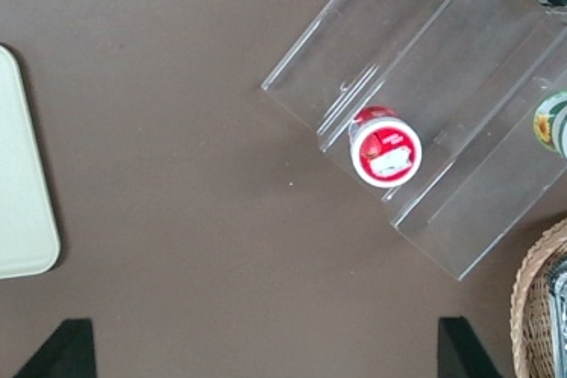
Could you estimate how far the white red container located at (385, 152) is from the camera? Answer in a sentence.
The camera's distance to the white red container located at (385, 152) comes out to 41.4 centimeters.

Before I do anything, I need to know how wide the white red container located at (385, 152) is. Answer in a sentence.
The span of the white red container located at (385, 152) from edge to edge is 6.1 centimeters.

